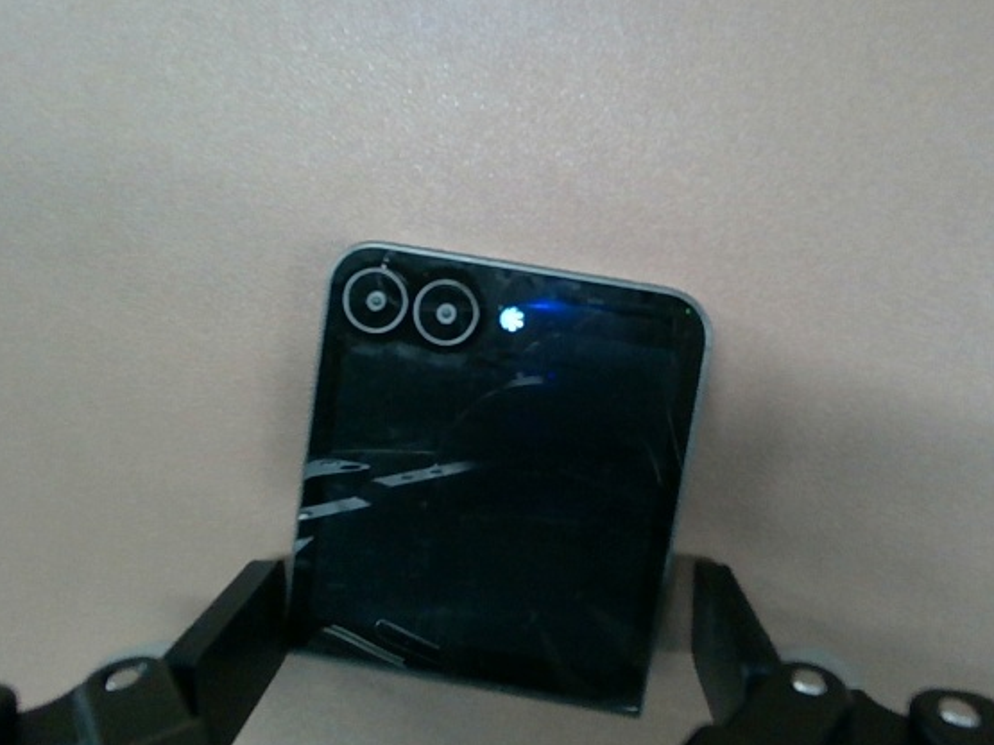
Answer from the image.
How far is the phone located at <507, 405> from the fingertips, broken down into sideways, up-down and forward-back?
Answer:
right by 0.4 cm, up by 4.8 cm, back by 2.3 cm
